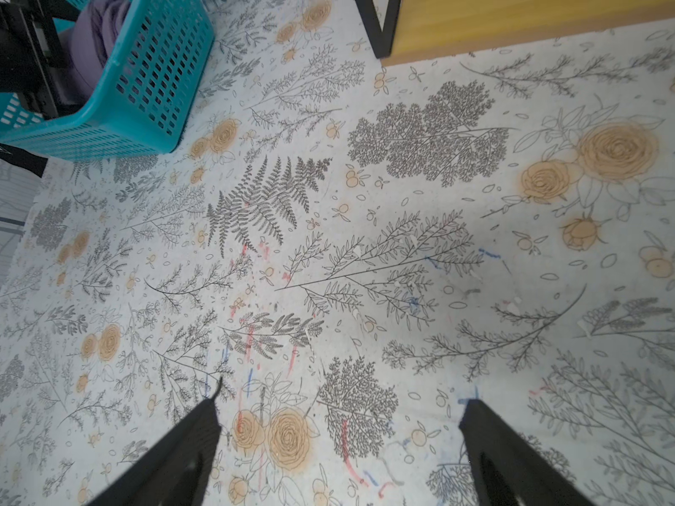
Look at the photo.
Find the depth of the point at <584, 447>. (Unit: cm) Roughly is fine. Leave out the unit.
15

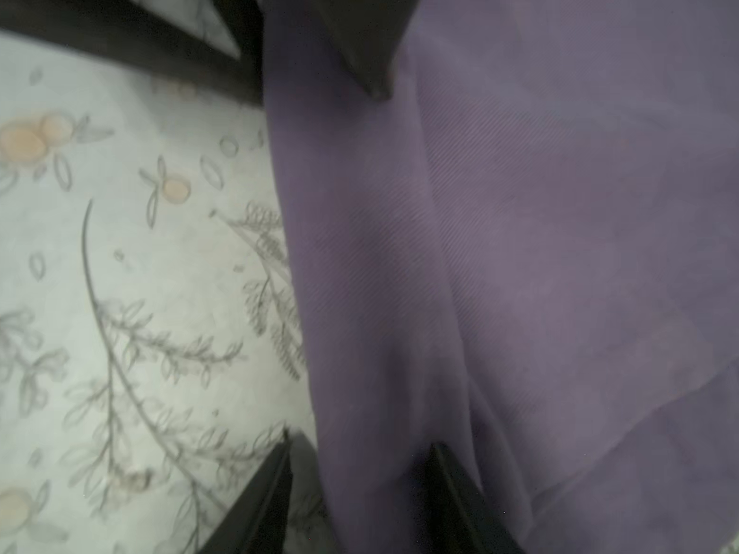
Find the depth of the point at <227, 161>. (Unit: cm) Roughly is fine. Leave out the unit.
11

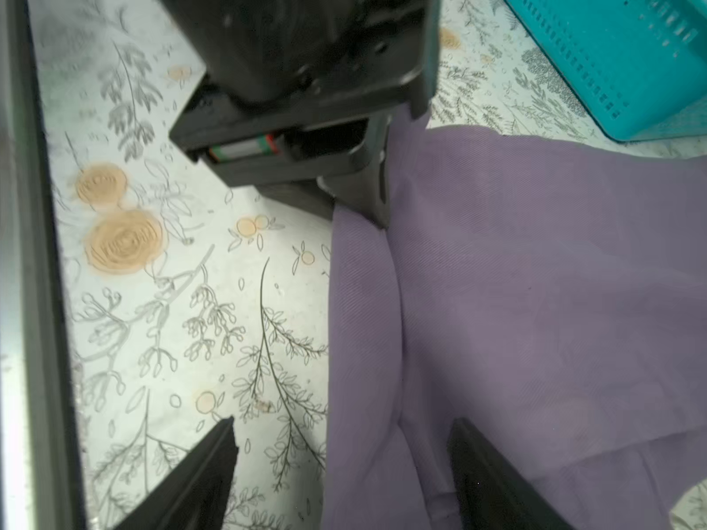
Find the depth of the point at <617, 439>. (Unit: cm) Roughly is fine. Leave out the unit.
16

